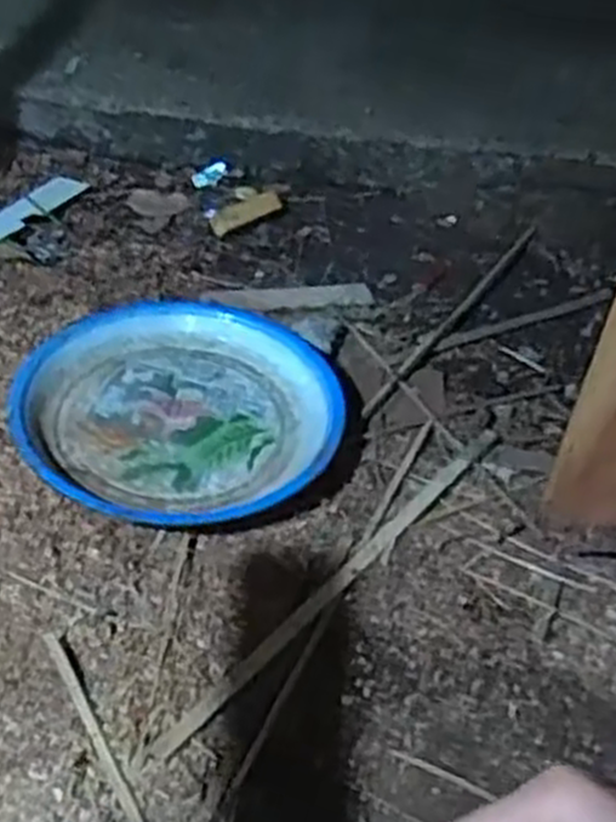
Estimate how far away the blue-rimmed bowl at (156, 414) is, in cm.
117.3
